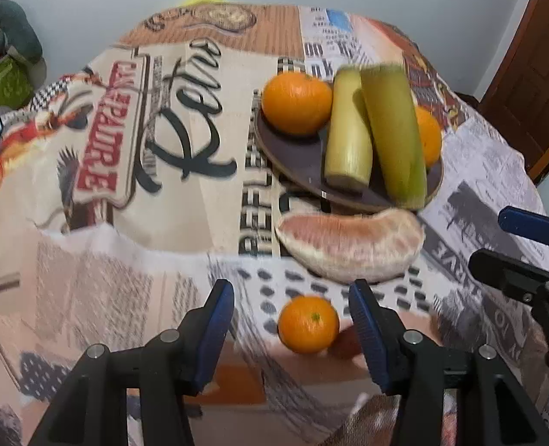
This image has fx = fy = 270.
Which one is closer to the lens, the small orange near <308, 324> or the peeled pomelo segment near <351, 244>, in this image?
The small orange
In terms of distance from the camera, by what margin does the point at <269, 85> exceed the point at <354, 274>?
5.3 cm
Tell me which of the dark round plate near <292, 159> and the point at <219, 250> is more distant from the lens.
The dark round plate near <292, 159>
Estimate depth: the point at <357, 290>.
10.6 cm
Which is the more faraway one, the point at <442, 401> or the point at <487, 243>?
The point at <487, 243>
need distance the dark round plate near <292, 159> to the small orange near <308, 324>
13.9 cm
